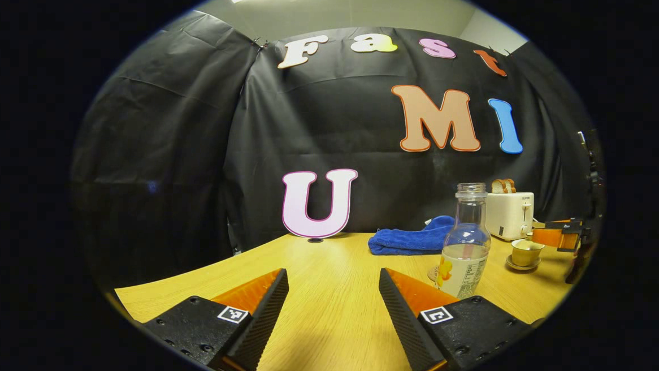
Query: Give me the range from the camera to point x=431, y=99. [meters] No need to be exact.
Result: 0.59 meters.
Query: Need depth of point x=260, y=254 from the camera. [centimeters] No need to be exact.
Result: Depth: 42 centimeters.
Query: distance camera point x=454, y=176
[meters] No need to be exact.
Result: It's about 0.60 meters away.
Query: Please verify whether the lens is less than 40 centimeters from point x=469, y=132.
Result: no
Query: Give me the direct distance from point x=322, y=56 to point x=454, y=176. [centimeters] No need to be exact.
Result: Somewhere around 94 centimeters.
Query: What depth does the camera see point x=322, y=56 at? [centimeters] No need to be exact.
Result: 75 centimeters, roughly.
